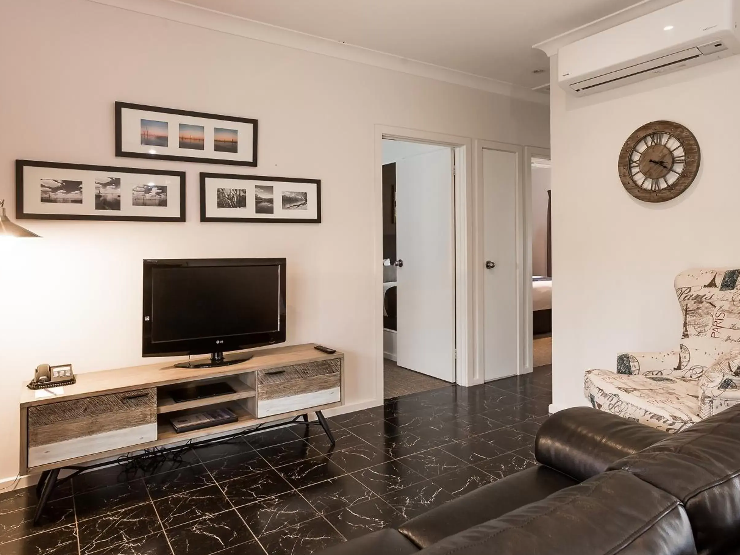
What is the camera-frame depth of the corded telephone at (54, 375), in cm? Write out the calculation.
Edge pixels: (27, 386), (75, 380)
Real span parallel to the image plane: about 24.2 cm
Apparent span = sqrt((75 - 27)^2 + (386 - 380)^2) = 48 px
Focal length: about 530 px
Depth = focal length * real span / apparent span = 530 * 24.2 / 48 = 267.2 cm
